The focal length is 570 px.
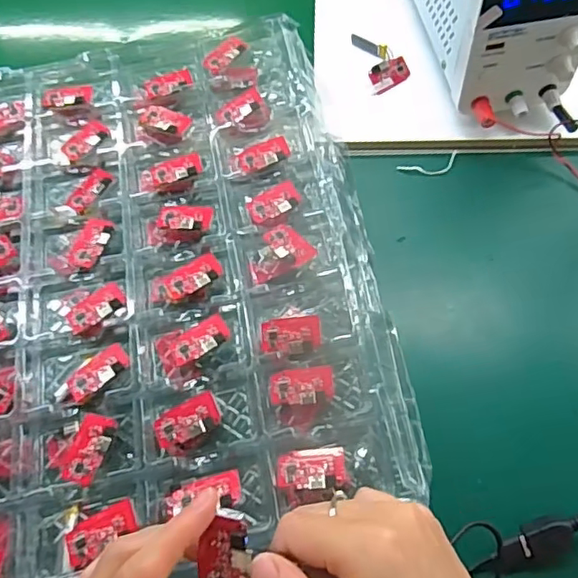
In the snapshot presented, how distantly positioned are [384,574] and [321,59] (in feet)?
1.291

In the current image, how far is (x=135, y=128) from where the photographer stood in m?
0.446

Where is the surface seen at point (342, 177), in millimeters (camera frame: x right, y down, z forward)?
(40, -80, 392)

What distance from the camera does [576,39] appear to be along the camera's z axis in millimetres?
357

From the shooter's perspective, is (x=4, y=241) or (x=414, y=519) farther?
(x=4, y=241)

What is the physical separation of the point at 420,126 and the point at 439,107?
0.076ft

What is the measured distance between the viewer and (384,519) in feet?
0.744

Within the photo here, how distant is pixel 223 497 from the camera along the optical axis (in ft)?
1.045

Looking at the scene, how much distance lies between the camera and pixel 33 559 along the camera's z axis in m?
0.327

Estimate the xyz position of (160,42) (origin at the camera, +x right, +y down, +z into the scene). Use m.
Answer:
(-0.099, -0.199, 0.454)

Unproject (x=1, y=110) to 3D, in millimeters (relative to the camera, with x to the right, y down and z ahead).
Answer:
(-217, -140, 455)

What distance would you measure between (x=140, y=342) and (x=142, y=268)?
5.1cm

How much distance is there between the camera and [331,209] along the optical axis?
36.9 cm

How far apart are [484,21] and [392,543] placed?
0.307 metres

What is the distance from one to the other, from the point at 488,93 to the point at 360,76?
4.13 inches

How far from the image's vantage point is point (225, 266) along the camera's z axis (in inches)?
14.95

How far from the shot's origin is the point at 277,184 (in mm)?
396

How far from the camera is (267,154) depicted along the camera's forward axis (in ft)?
1.315

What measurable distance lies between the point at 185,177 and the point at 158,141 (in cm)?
4.8

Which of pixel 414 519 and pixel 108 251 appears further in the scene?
pixel 108 251
